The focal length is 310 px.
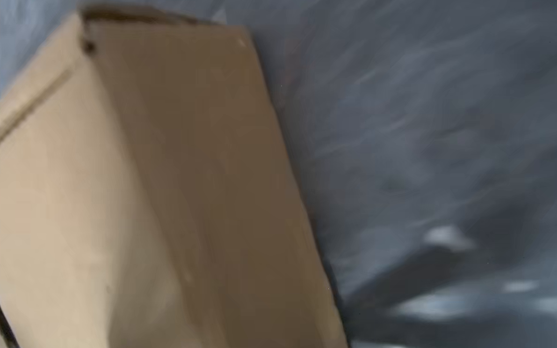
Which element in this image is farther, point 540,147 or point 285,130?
point 285,130

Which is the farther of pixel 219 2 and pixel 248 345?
pixel 219 2

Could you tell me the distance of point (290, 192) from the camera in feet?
0.32

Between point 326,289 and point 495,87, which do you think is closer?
point 495,87

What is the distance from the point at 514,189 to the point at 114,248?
9.3 centimetres

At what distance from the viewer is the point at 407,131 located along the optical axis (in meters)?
0.09

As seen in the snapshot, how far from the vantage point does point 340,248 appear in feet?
0.33

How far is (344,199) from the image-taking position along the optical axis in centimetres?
9.6

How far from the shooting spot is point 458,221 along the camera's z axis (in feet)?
0.28

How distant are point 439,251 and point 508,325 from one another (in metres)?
0.02

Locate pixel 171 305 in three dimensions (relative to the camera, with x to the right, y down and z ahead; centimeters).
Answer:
(-2.5, 2.9, 6.8)

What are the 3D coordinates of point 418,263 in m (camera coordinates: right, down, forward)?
(0.036, 0.023, 0.092)

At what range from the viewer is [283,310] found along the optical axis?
8.5 centimetres

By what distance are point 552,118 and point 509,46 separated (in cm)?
1.5

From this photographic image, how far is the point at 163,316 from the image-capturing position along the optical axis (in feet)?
0.23

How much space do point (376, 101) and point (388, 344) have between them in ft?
0.23

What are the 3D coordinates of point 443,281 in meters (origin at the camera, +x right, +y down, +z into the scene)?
(0.042, 0.027, 0.090)

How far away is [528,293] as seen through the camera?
0.270 ft

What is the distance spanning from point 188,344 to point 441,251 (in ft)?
0.22

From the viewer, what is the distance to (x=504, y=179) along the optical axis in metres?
0.08

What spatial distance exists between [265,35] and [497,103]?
0.06 metres
